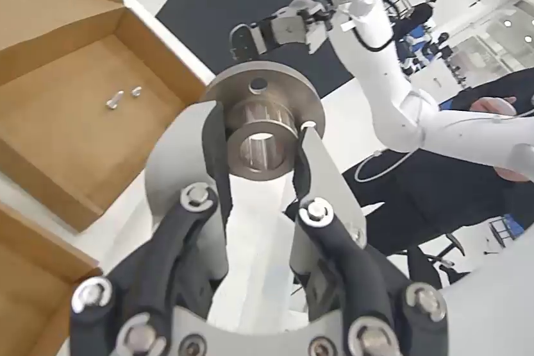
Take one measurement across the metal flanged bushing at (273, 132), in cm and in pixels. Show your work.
Actual size ~ 5.0 cm
Edge pixels: (248, 62), (288, 171)
Apparent size = sqrt((288 - 248)**2 + (171 - 62)**2) = 116 px
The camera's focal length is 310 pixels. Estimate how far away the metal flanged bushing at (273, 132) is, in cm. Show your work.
Depth = focal length * actual size / apparent size = 310 * 5.0 / 116 = 13.4 cm
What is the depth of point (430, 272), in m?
2.045
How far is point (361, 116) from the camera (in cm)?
383.1
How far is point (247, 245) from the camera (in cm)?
55.6
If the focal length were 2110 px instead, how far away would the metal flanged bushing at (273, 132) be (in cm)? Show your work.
Depth = focal length * actual size / apparent size = 2110 * 5.0 / 116 = 90.9 cm
